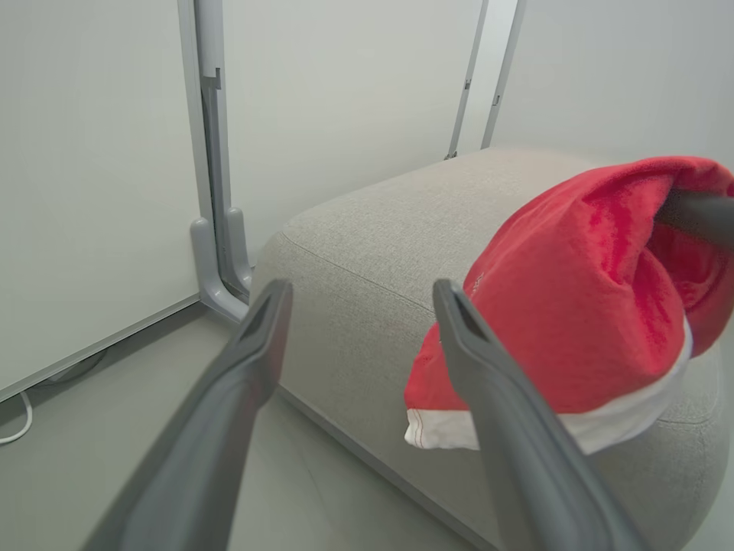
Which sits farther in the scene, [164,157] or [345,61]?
[345,61]

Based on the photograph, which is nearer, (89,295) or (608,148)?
(89,295)

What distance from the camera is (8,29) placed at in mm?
401

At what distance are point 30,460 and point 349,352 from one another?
1.722 feet

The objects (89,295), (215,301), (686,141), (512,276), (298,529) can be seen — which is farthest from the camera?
(686,141)

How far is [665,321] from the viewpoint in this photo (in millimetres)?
157

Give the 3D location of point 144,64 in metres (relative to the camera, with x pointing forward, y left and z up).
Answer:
(0.535, 0.328, 0.311)

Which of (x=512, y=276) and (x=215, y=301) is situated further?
(x=215, y=301)

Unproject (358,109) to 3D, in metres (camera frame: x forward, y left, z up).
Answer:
(0.982, 0.020, 0.442)

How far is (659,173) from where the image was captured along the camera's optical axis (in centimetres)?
15.7

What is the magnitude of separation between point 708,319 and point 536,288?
0.08m

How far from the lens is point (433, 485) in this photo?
436mm

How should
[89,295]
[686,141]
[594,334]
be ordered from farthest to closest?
[686,141], [89,295], [594,334]

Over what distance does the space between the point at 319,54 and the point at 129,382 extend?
29.89 inches

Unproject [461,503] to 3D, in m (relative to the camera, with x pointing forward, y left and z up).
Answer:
(0.417, -0.106, -0.255)

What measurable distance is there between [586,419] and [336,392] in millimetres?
350

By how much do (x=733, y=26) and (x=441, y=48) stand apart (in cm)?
78.4

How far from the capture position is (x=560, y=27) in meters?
1.17

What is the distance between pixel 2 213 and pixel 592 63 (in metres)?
1.50

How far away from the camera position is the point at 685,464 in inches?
11.31

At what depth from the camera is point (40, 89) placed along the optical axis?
1.477 ft

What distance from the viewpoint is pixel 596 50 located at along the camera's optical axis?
3.677ft

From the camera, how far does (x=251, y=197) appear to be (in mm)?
815
